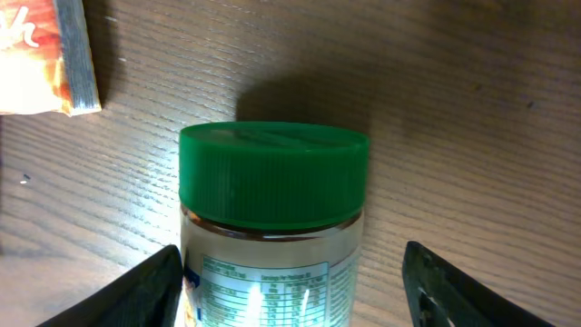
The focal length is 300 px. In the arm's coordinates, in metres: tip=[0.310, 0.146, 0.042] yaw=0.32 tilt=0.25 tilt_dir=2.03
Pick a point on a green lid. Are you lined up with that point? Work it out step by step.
Green lid: pixel (273, 175)
Going straight down, the gripper lands at: (287, 270)
Offset right in the image ≈ -0.004 m
Offset up in the image ≈ 0.034 m
Image right, in the arm's axes = (cos(yaw), sin(yaw)) = (cos(0.32), sin(0.32)) = (0.949, 0.315)
Image up, in the arm's axes = (-sin(yaw), cos(yaw)) = (-0.315, 0.949)
Move = offset right × image right + offset up × image up = -0.004 × (0.949, 0.315) + 0.034 × (-0.315, 0.949) = (-0.015, 0.031) m
New position = tip + move = (0.310, 0.146) + (-0.015, 0.031) = (0.295, 0.177) m
Length of the move = √((-0.015)² + 0.031²) = 0.034 m
Lined up (within 0.02 m)? 0.034 ≥ 0.02, so no
